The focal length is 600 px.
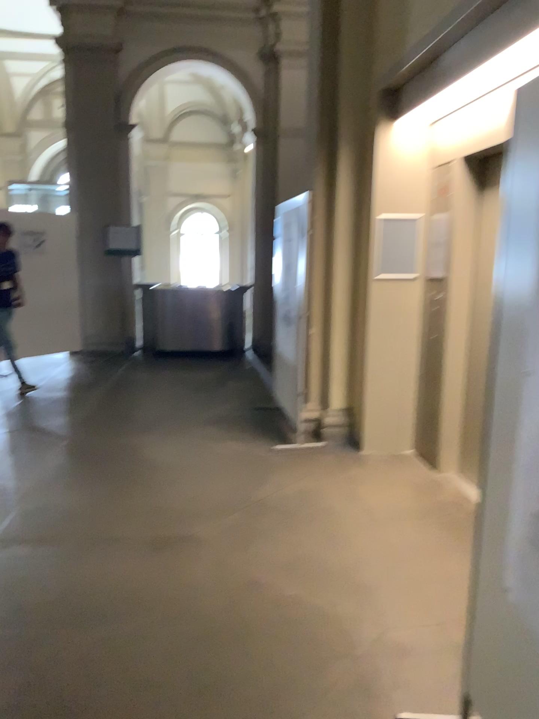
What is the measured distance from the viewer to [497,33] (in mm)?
2713

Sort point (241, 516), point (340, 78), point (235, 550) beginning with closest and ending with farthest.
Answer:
point (235, 550) → point (241, 516) → point (340, 78)

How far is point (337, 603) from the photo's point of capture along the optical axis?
2570 mm

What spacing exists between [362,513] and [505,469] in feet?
6.40

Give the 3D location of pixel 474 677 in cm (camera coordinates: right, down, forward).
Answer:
(62, 98, 183)

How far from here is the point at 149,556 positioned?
294 cm

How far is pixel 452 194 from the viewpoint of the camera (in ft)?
12.9

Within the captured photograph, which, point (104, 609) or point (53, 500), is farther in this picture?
point (53, 500)

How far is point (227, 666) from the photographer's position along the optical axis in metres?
2.18

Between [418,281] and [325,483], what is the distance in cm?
163

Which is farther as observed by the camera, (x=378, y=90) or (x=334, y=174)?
(x=334, y=174)

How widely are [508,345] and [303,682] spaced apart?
1.38 m

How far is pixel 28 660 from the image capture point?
2.20m

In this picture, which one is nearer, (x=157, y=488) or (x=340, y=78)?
(x=157, y=488)

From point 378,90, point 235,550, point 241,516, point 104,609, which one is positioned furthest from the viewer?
point 378,90

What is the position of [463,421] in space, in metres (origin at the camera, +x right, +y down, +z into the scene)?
(1.29, 0.43, 4.00)

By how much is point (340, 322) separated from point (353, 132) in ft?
4.87

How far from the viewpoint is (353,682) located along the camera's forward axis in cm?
211

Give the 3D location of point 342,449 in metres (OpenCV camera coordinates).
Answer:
(0.56, 0.72, 4.65)

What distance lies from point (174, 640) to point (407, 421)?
9.02 ft

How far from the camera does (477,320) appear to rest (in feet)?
12.6

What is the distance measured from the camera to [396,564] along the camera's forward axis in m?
2.90

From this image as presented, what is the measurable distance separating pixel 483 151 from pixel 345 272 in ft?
5.04
